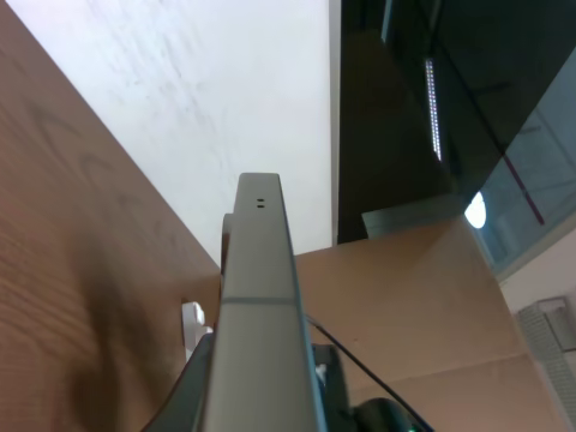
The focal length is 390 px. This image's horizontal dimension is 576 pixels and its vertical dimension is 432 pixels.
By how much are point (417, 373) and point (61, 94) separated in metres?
0.995

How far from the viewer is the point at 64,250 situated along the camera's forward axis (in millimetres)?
408

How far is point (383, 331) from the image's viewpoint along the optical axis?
1.079m

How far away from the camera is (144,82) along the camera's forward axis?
540mm

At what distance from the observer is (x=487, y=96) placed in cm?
77.0

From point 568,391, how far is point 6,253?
350.2cm

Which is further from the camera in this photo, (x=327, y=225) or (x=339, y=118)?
(x=327, y=225)

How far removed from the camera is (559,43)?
69.4cm

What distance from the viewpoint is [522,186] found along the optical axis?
2688mm

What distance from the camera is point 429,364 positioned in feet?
3.369

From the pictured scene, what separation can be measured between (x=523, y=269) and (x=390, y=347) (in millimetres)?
1487

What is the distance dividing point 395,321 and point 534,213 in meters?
2.063

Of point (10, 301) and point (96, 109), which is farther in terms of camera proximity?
point (96, 109)

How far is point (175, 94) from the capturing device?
57.3cm

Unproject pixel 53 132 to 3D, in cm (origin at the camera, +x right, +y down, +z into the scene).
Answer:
(-27.5, -9.8, 43.7)

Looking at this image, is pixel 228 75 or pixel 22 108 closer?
pixel 22 108

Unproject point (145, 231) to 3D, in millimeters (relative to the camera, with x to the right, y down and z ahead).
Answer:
(-248, 26, 662)
